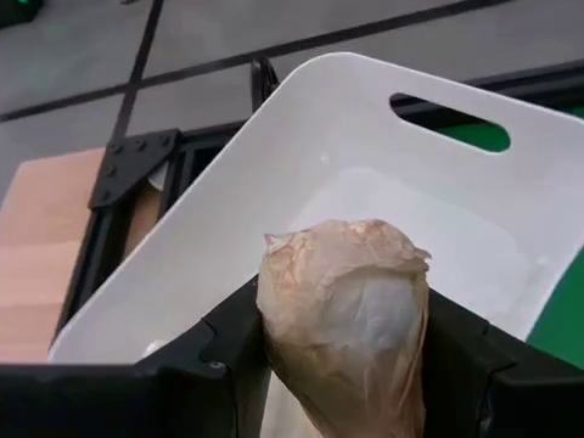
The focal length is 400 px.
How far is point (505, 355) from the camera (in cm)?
6.1
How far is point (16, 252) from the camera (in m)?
0.303
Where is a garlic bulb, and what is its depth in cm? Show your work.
Location: (348, 309)
Edge pixels: (264, 328), (426, 328)
Size in the image = 426 - 264 = 162 px
True size ≈ 3.1 cm
Depth = focal length × true size / size in the image = 400 × 3.1 / 162 = 7.7 cm
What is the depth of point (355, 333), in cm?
7.4
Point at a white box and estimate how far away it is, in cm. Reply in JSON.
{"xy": [476, 231], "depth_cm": 20.6}
